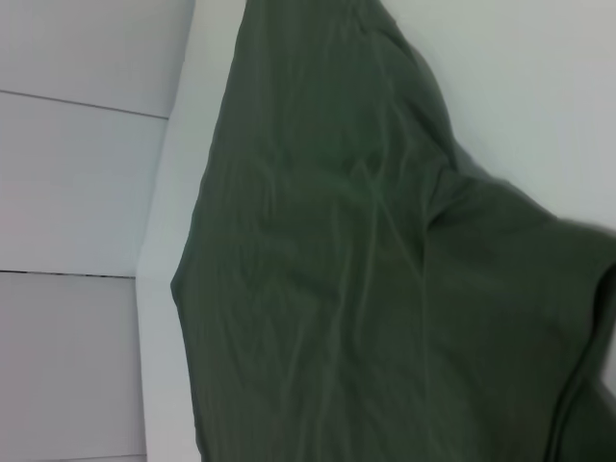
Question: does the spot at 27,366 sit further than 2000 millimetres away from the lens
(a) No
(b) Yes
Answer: (a) No

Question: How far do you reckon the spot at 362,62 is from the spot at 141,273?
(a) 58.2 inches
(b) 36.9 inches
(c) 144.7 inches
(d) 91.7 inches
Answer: (b) 36.9 inches

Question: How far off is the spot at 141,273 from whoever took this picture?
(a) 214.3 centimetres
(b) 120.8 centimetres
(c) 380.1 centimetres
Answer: (b) 120.8 centimetres

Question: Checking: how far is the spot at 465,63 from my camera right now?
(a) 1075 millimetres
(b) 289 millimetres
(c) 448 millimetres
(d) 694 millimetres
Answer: (b) 289 millimetres

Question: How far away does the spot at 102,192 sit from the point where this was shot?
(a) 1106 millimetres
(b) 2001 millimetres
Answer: (a) 1106 millimetres

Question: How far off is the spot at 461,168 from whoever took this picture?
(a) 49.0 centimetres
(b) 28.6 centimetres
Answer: (b) 28.6 centimetres

